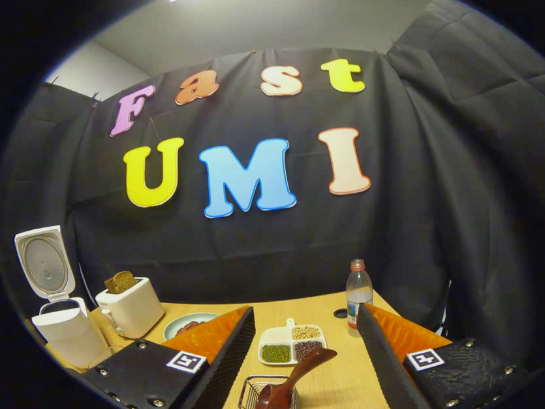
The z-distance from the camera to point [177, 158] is 79.2 centimeters.
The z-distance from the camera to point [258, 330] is 46.1 centimeters.
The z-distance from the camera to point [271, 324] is 48.5 centimeters.
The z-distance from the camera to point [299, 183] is 74.4 centimeters.
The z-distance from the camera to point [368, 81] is 76.3 centimeters.
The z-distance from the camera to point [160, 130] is 80.7 centimeters.
